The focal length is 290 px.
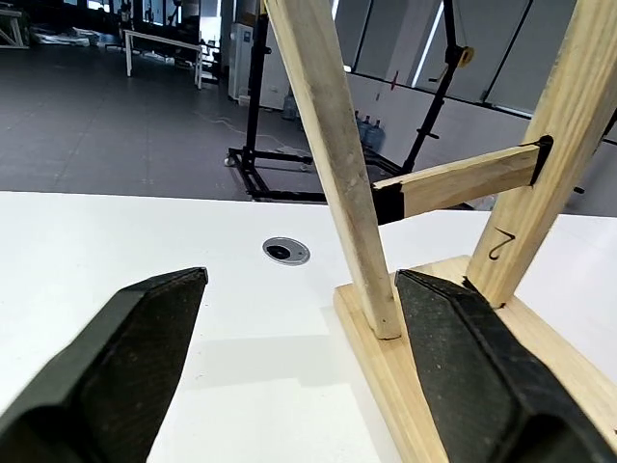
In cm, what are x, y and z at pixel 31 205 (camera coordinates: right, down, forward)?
(-30.2, -5.1, 31.8)

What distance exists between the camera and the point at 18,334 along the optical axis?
0.651ft

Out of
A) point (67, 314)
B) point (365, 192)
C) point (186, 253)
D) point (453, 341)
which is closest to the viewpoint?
point (453, 341)

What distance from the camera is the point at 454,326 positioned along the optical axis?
0.065 meters

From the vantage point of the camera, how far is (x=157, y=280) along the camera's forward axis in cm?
7.8

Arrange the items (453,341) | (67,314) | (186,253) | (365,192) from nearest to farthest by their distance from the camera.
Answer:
(453,341), (365,192), (67,314), (186,253)

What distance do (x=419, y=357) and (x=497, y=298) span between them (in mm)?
244

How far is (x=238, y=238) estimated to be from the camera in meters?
0.355

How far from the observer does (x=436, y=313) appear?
0.073 meters

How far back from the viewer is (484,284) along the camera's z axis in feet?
0.915

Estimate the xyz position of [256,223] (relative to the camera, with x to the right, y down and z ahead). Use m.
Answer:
(-0.069, -0.040, 0.393)

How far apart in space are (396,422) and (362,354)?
5.4 cm

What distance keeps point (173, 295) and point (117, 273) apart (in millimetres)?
232

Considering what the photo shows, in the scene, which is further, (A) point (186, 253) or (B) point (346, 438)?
(A) point (186, 253)

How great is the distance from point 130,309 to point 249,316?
0.198 m

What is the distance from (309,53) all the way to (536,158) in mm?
183

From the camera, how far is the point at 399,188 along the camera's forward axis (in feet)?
0.607

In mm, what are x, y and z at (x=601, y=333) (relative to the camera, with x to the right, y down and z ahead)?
(360, 99, 357)

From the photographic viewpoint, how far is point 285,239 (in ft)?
1.235

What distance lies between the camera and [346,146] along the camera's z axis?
0.155 meters

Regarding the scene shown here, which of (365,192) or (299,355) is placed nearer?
(365,192)

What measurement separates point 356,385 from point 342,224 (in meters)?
0.126

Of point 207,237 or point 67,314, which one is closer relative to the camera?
point 67,314
